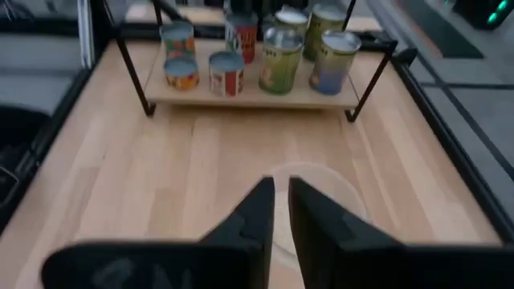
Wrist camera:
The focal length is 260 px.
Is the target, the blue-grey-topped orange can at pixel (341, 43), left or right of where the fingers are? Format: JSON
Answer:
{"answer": "right"}
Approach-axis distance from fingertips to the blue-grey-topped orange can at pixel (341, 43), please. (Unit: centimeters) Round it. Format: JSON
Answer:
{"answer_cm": 38}
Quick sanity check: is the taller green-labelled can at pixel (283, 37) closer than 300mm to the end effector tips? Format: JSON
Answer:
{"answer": false}
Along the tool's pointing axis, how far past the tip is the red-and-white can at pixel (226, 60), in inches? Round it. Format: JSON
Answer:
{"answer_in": 15}
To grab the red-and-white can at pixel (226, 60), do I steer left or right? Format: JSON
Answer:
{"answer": "left"}
